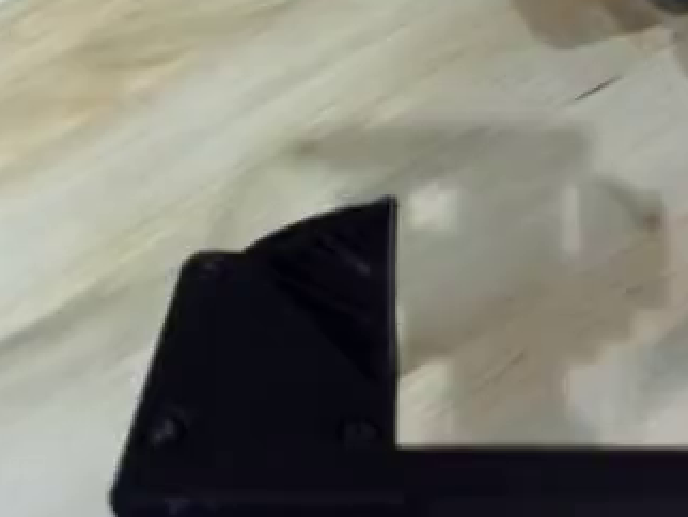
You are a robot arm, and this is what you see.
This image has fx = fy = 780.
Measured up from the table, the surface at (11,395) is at 0.000 m.
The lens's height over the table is 0.464 m.
